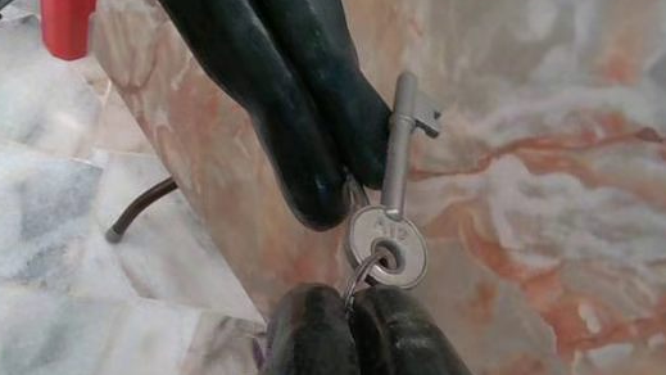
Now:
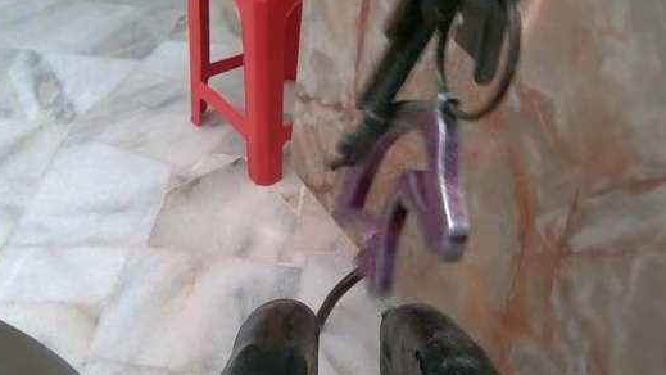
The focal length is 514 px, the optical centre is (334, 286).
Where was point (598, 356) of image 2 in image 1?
hidden
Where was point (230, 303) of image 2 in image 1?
[9, 198]
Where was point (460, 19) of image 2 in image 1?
moved
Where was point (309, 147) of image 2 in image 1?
[116, 36]
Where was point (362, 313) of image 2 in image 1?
[166, 227]
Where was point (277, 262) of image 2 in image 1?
[74, 157]
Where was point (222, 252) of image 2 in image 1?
[2, 134]
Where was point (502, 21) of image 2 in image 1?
moved
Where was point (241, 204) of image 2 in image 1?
[31, 78]
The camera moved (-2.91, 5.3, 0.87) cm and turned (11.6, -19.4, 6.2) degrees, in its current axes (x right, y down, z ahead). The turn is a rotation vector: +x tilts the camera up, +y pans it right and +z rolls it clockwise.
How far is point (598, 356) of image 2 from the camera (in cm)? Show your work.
In image 1: hidden, so can't triangulate
Depth ≈ 48.5 cm
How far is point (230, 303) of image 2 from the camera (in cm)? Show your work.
In image 1: (9, 198)
Lens distortion: small
With the camera's turn undone = (9, 198) rotated by (-11.6, 19.4, -6.2) degrees = (217, 330)
Parallax in y = 330 - 303 = 27 px
Pixels from centre = 330 - 286 = 44 px
Depth = (focal length · move down - pixels from centre · move ahead) / parallax = (514 · 5.3 - 44 · 0.87) / 27 = (2724.2 - 38.28) / 27 = 2685.92 / 27 = 99.5 cm
